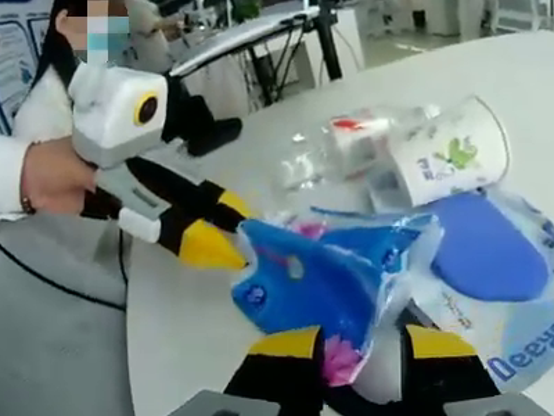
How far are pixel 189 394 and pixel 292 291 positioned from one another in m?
0.114

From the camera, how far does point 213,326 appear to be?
0.215 meters

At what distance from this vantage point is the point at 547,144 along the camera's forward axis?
20.7 centimetres

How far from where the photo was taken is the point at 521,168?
0.666 ft

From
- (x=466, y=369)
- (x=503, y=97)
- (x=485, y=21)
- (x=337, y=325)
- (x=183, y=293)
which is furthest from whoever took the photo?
(x=485, y=21)

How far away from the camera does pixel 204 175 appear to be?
40.3 cm

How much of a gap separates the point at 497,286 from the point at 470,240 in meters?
0.039

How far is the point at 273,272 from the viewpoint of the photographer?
0.207 metres

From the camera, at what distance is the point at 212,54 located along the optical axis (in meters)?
0.411

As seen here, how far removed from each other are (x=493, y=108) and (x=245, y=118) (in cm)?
40.4

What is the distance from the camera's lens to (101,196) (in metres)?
0.197

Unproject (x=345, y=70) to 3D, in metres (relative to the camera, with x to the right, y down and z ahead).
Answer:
(0.434, -0.953, 1.828)

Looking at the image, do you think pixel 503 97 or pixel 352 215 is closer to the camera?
pixel 352 215

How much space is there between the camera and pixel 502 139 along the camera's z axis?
153 millimetres

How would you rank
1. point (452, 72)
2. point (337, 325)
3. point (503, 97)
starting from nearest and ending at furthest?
point (337, 325), point (503, 97), point (452, 72)

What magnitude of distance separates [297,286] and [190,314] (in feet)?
0.352

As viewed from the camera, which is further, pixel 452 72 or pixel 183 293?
pixel 452 72

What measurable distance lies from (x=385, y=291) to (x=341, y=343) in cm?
3.6

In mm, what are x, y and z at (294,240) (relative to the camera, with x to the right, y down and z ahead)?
(11, 21, 187)

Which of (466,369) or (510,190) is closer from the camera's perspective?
(466,369)

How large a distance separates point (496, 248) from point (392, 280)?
87 millimetres

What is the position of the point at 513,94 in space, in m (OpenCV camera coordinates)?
(0.329, -0.166, 0.297)

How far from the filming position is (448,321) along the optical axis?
0.120 metres
